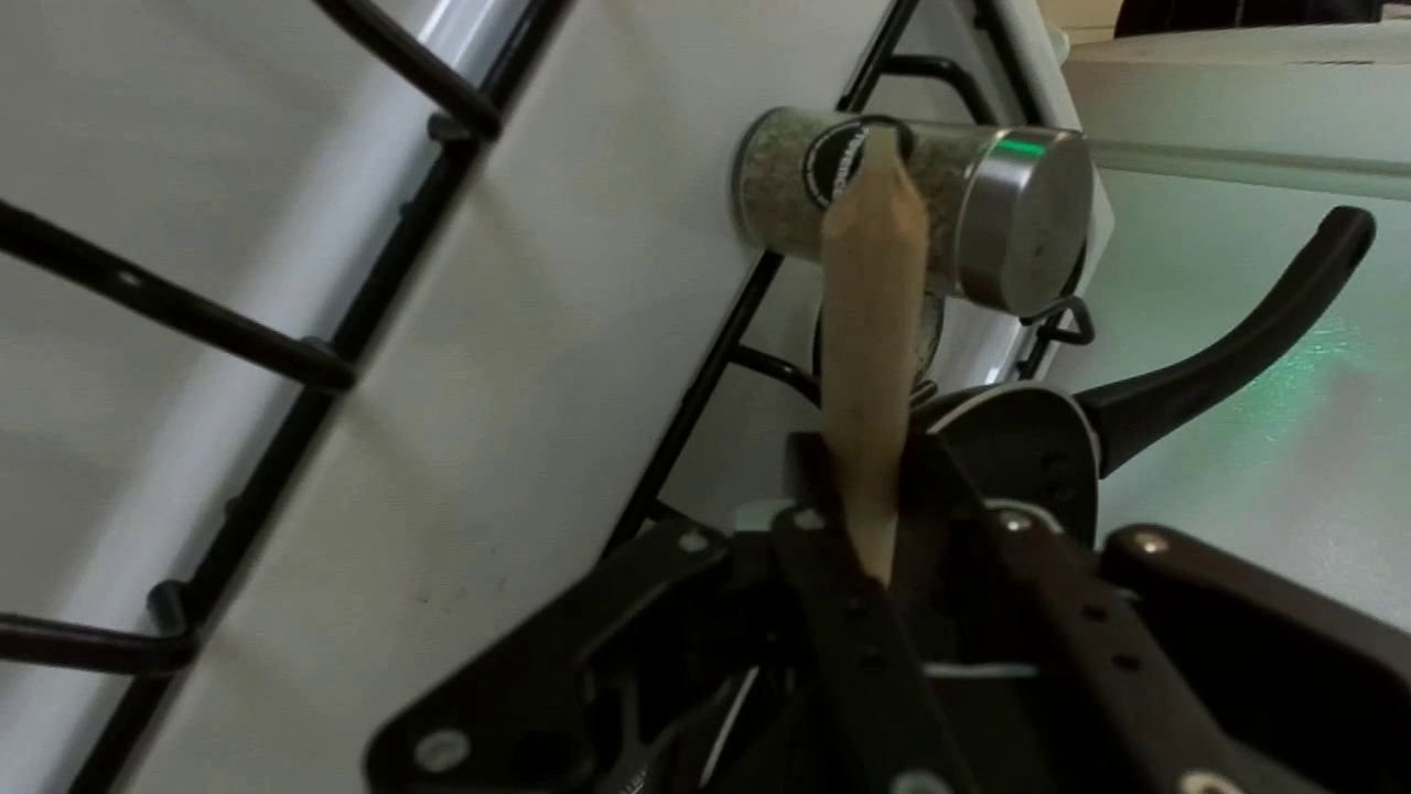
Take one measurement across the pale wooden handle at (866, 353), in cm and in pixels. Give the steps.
Actual span ~ 1.6 cm
Edges: (823, 351), (913, 356)
Span in pixels = sqrt((913 - 823)**2 + (356 - 351)**2) = 90 px
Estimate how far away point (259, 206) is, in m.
0.17
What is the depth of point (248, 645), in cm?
18.0
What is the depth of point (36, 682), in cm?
16.5
